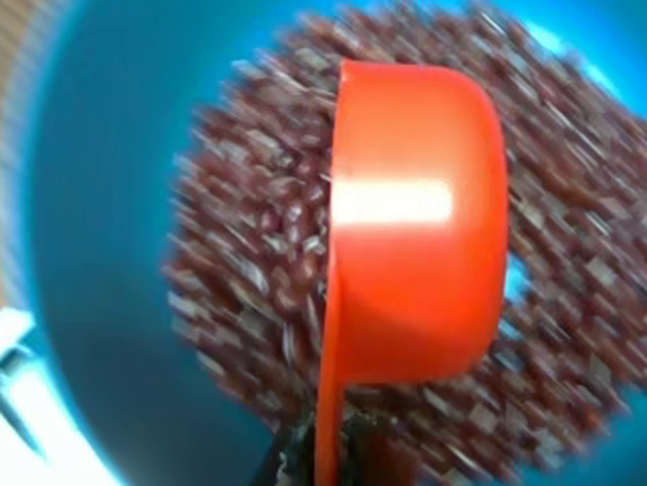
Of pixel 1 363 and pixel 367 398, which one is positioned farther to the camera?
pixel 1 363

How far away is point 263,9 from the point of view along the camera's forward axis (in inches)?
6.81

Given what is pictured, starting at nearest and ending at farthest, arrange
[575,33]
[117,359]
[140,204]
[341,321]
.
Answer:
[341,321]
[117,359]
[140,204]
[575,33]

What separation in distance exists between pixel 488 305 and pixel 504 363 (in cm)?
5.5

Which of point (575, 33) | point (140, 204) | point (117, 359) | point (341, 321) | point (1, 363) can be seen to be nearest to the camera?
point (341, 321)

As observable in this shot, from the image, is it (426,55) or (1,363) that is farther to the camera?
(1,363)

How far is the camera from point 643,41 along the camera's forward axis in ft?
0.539

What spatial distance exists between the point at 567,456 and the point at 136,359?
10.0 cm

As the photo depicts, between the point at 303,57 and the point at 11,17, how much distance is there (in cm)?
13.8

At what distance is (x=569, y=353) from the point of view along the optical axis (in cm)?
15.7

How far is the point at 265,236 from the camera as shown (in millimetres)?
165

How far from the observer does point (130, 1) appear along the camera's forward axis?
140mm

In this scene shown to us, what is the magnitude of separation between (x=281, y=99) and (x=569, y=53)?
0.265 feet

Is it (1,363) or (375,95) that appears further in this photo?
(1,363)

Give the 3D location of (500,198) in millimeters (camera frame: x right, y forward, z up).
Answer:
(29, 106, 7)

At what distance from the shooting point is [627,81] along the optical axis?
171 millimetres

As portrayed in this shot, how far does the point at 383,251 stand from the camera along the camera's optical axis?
0.332 feet

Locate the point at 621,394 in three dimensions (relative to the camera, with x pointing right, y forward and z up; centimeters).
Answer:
(7.1, 15.4, -3.6)

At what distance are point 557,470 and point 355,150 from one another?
9.6 centimetres

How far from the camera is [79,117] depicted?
0.443 ft

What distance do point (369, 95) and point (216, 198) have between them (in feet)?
0.233

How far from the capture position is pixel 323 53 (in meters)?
0.181

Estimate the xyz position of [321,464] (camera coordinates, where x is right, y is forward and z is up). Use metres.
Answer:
(0.000, 0.076, -0.025)
